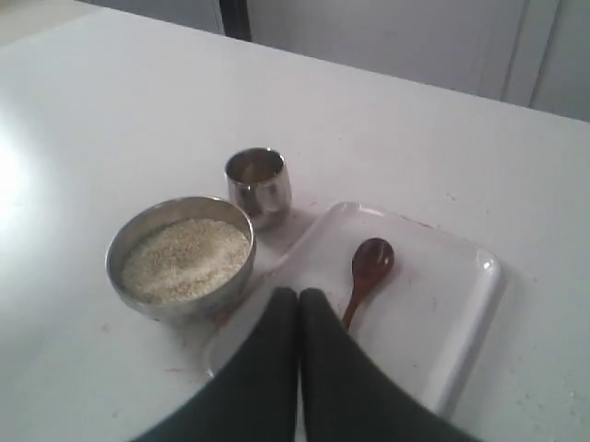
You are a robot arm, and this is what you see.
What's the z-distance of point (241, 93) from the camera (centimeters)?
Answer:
83.8cm.
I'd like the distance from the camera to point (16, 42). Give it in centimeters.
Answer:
111.3cm.
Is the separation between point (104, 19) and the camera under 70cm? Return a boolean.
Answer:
False
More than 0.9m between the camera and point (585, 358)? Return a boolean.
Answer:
False
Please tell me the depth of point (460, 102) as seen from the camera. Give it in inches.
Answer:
30.0in.
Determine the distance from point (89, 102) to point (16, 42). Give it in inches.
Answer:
17.7in.
